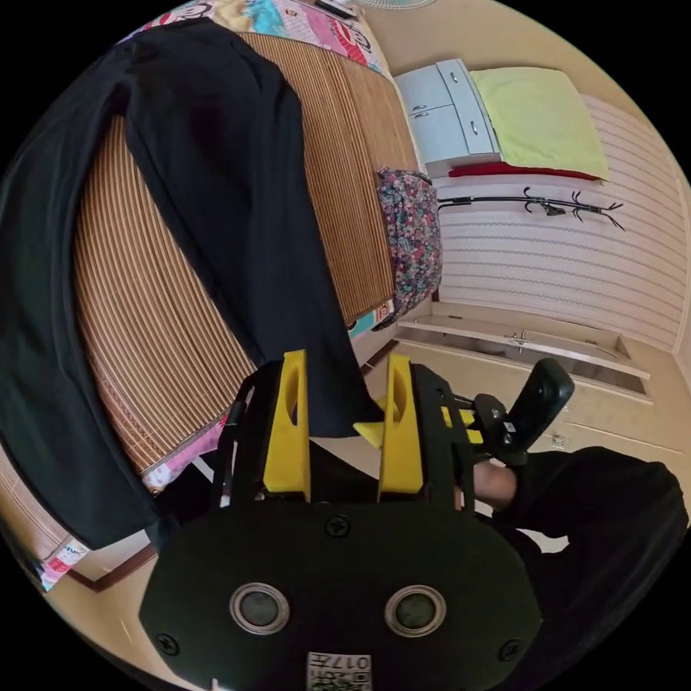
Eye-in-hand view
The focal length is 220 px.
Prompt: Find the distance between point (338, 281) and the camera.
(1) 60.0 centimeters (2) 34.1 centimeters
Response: 1

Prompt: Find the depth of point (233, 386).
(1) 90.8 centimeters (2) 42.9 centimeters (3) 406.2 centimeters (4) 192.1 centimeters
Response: 2

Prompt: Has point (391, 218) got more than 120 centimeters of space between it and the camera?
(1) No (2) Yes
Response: 1

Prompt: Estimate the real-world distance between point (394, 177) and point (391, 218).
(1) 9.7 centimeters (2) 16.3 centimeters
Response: 2

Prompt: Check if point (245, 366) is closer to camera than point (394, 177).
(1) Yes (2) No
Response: 1

